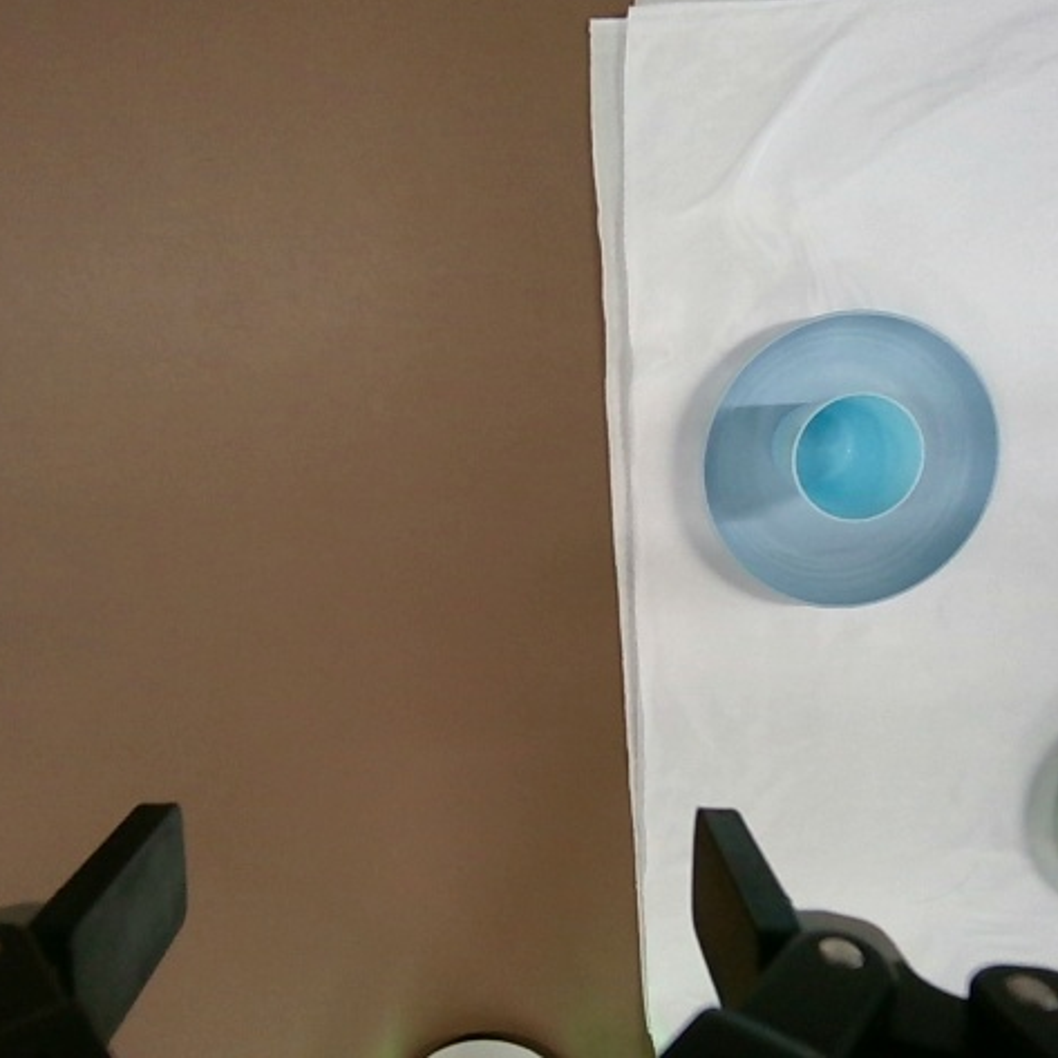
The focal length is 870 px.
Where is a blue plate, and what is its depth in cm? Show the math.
Location: (810, 555)
Endpoints: (744, 565), (958, 352)
Span in pixels = sqrt((958 - 744)**2 + (565 - 352)**2) = 302 px
Real span ~ 20.0 cm
Depth = focal length * real span / span in pixels = 870 * 20.0 / 302 = 57.6 cm
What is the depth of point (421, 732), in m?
0.64
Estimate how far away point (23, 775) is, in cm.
64.7
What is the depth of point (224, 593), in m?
0.62
